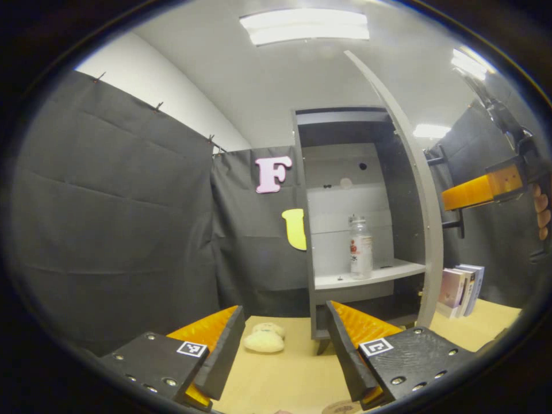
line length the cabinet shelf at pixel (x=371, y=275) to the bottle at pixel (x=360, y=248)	11 cm
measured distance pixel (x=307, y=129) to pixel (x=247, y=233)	90 cm
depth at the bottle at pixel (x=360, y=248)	49 cm
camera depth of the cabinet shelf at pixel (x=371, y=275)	49 cm
